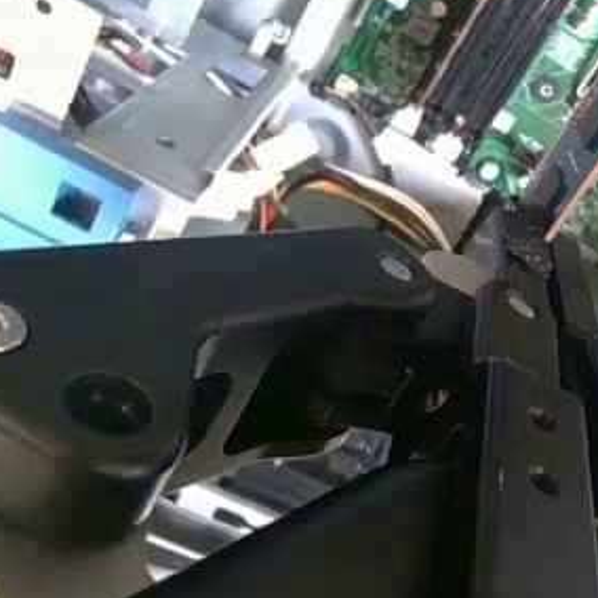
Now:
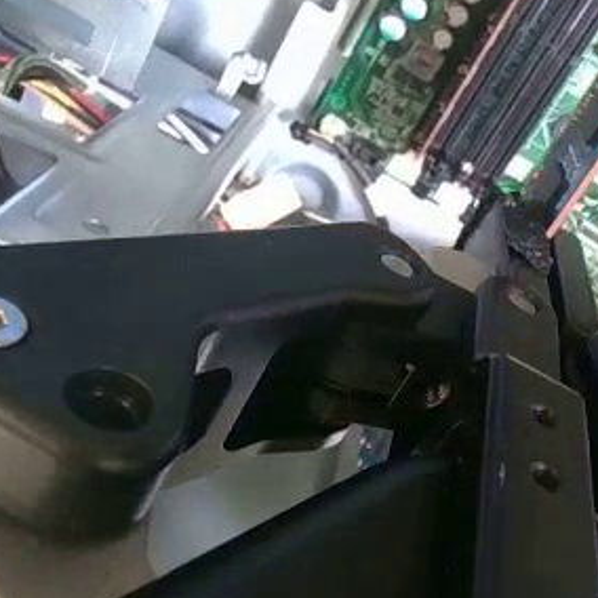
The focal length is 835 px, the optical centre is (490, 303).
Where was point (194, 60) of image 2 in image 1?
[229, 28]
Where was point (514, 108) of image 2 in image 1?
[500, 68]
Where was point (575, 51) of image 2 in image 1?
[551, 19]
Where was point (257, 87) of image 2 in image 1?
[283, 48]
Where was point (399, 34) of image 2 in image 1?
[401, 5]
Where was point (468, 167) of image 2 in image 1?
[461, 119]
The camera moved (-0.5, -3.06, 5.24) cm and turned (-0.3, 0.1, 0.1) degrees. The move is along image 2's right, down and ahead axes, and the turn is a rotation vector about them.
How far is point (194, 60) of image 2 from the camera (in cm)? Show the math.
Same point in image 1: (229, 28)
Lens distortion: small
With the camera's turn undone = (229, 28) rotated by (0.3, -0.1, -0.1) degrees = (226, 23)
Shift in y = 23 - 60 = -37 px
Pixels from centre = 23 - 303 = -280 px
Depth = (focal length · move down - pixels from centre · move ahead) / shift = (835 · (-3.06) - (-280) · 5.24) / (-37) = (-2555.1 - (-1467.2)) / (-37) = -1087.9 / (-37) = 29.4 cm
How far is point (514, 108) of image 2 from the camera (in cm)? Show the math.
Same point in image 1: (500, 68)
Lens distortion: small
With the camera's turn undone = (500, 68) rotated by (0.3, -0.1, -0.1) degrees = (498, 63)
Shift in y = 63 - 108 = -45 px
Pixels from centre = 63 - 303 = -240 px
Depth = (focal length · move down - pixels from centre · move ahead) / shift = (835 · (-3.06) - (-240) · 5.24) / (-45) = (-2555.1 - (-1257.6)) / (-45) = -1297.5 / (-45) = 28.8 cm
